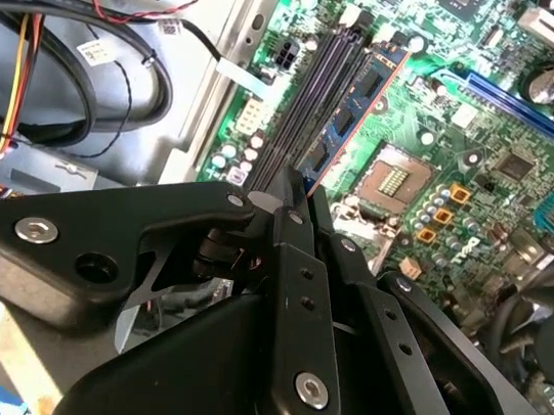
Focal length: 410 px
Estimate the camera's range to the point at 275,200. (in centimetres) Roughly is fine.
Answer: Around 14 cm
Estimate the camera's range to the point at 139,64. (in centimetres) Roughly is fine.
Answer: Around 25 cm
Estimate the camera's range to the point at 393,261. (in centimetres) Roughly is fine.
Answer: Around 31 cm
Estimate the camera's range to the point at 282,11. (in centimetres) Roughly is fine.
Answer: Around 22 cm
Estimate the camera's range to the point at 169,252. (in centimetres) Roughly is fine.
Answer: Around 10 cm
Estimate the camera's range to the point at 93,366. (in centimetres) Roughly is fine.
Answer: Around 6 cm
